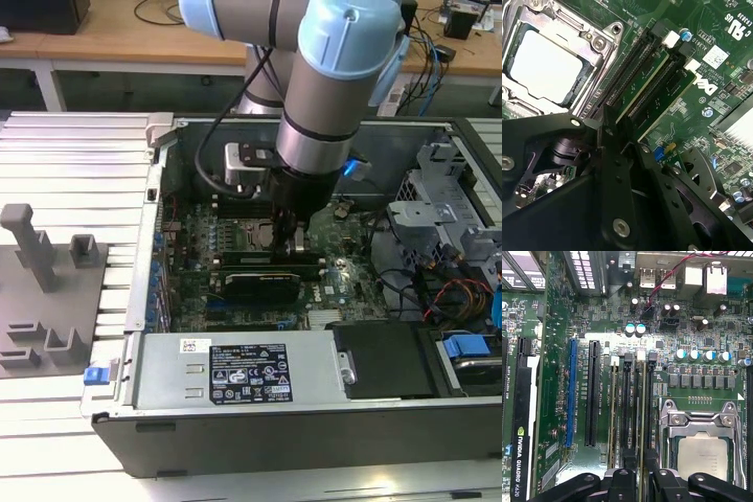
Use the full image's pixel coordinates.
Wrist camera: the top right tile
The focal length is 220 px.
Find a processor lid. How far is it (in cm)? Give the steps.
Position in the image: (546, 66)
Opposite edges: (516, 52), (571, 87)
Span in the image = sqrt((571 - 516)^2 + (87 - 52)^2) = 65 px
Physical span ≈ 4.4 cm
Distance from the camera = focal length * physical span / span in the image = 220 * 4.4 / 65 = 14.9 cm
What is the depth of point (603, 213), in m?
0.065
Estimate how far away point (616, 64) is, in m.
0.154
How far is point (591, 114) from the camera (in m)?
0.177
